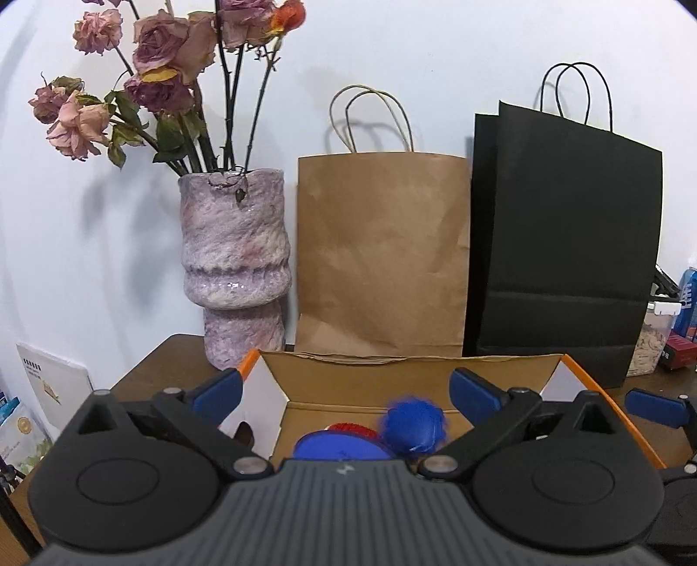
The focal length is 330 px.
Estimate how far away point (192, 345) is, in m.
0.439
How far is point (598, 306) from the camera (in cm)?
29.8
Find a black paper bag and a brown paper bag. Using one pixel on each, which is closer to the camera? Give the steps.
Black paper bag: pixel (562, 253), depth ≈ 29.1 cm
Brown paper bag: pixel (384, 253), depth ≈ 35.5 cm
Depths: 29.1 < 35.5
Closer: black paper bag
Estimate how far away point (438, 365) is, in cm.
29.9
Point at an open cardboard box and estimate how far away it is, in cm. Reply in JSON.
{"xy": [392, 375], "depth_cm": 30.5}
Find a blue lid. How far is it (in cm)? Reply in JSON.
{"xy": [340, 444], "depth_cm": 19.0}
